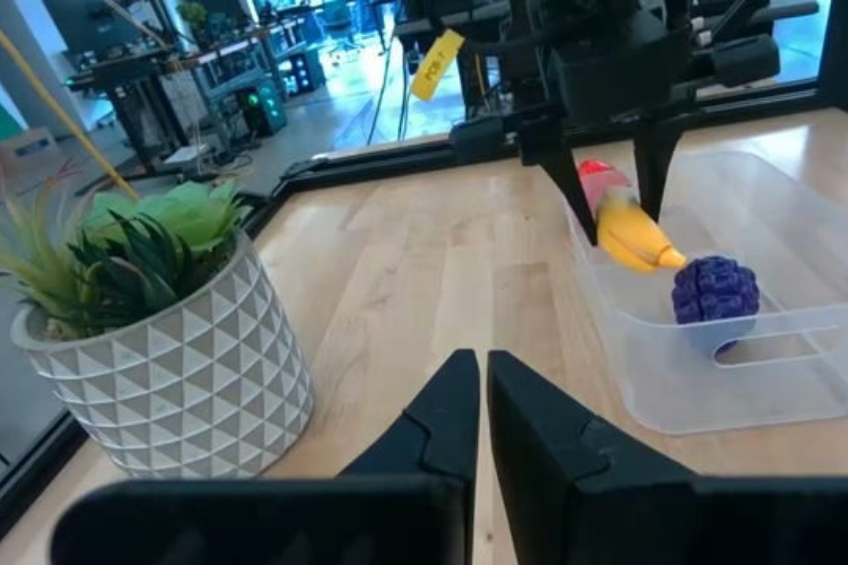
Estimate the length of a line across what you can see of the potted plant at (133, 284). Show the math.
True size ≈ 19.7 cm
Opposite edges: (38, 193), (295, 438)
Size in pixels = √((295 - 38)² + (438 - 193)²) = 355 px
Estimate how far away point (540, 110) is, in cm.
29.6
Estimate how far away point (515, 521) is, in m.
0.085
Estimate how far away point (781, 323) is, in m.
0.234
